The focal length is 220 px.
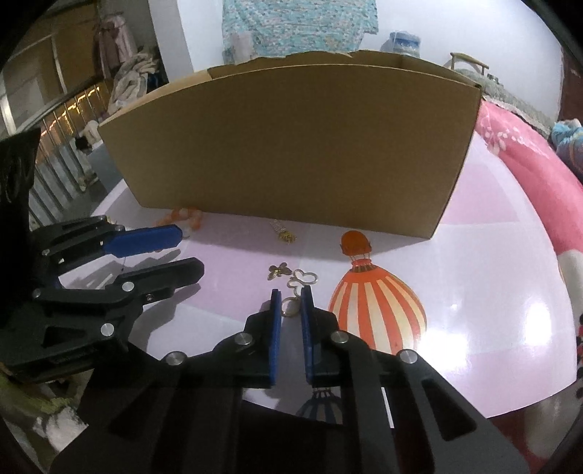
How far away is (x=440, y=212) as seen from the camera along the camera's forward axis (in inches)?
4.75

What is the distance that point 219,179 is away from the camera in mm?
154

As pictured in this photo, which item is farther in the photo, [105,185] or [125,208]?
[105,185]

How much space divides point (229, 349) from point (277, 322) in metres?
0.025

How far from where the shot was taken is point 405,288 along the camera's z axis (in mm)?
122

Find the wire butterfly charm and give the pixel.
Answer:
[302,280]

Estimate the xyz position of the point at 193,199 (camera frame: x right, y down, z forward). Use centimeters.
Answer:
(-8.4, -3.6, 18.2)

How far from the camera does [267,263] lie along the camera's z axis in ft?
0.493

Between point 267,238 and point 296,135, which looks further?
point 267,238

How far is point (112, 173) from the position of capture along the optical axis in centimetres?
108.2

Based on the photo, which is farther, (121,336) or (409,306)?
(409,306)

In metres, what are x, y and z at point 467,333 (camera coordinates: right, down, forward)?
(0.106, 0.055, 0.093)

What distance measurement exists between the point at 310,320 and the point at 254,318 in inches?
1.01

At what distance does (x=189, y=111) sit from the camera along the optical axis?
0.360 ft

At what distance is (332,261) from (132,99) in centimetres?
203.3

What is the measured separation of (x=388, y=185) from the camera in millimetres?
119

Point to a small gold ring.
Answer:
[290, 305]

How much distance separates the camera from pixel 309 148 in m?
0.116

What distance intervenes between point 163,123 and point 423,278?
201mm
